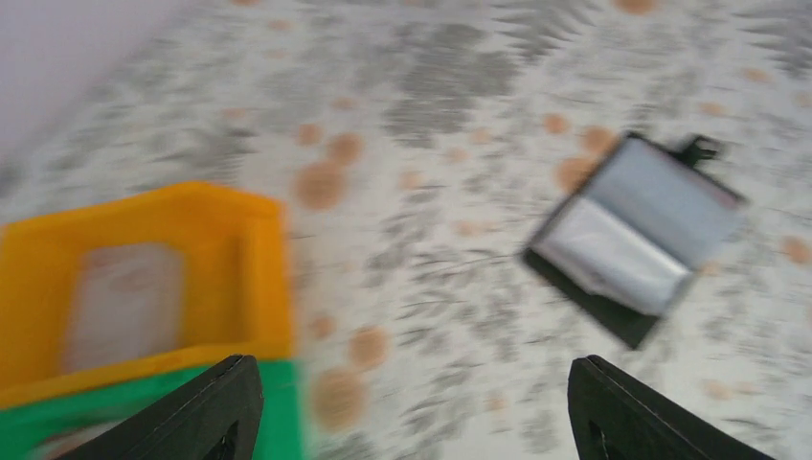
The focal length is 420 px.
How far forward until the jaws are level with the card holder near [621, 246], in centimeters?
20.9 centimeters.

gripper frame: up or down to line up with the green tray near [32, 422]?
Down.

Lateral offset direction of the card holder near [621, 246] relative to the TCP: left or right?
Right.

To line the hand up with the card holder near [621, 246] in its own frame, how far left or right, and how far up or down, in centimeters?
15.8 centimeters right and 7.3 centimeters down.

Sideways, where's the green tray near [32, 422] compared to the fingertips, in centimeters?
21.3 centimeters left.

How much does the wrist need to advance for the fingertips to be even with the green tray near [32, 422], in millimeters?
88 millimeters.

